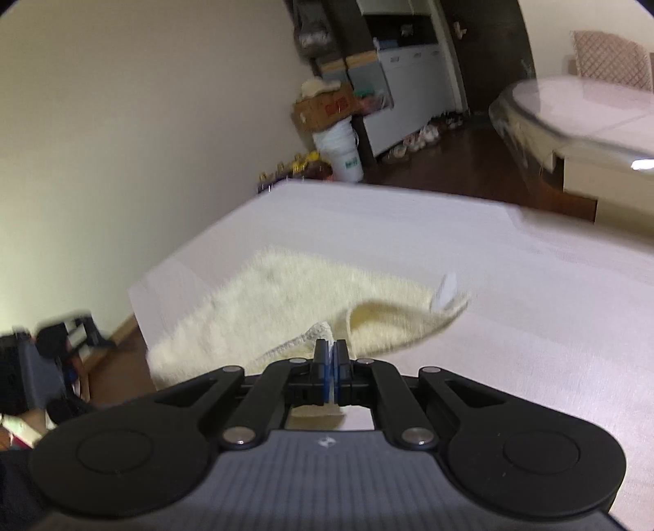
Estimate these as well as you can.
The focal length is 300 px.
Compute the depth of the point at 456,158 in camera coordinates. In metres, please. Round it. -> 1.97 metres.
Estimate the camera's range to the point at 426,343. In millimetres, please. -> 214 millimetres.
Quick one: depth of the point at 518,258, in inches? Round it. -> 10 inches.
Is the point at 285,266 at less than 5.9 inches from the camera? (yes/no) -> No.
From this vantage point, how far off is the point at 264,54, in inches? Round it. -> 64 inches.
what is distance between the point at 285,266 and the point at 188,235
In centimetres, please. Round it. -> 158 centimetres.
